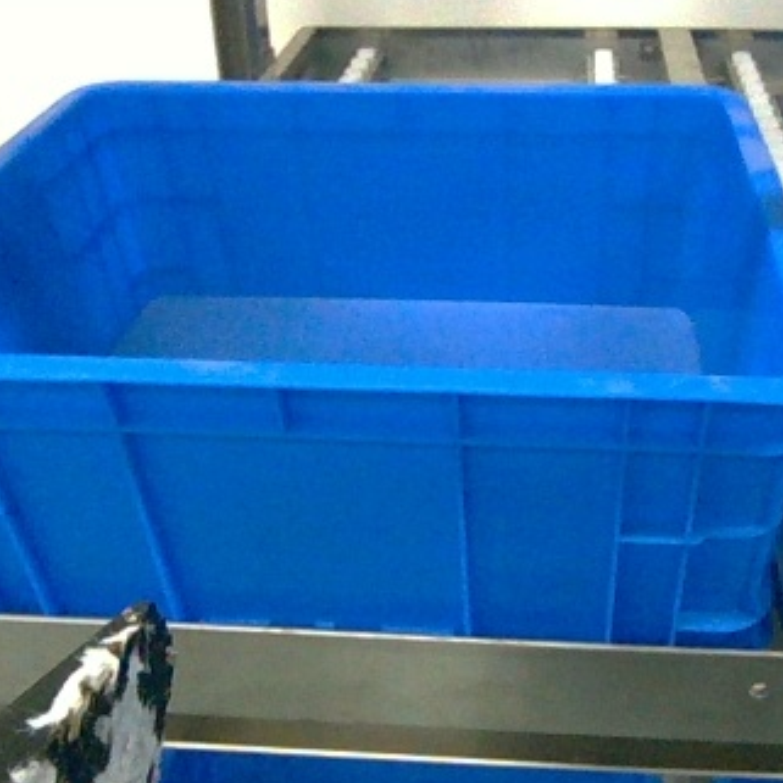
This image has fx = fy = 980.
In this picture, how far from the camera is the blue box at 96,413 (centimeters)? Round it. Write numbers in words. thirty-nine centimetres
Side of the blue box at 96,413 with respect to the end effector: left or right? left
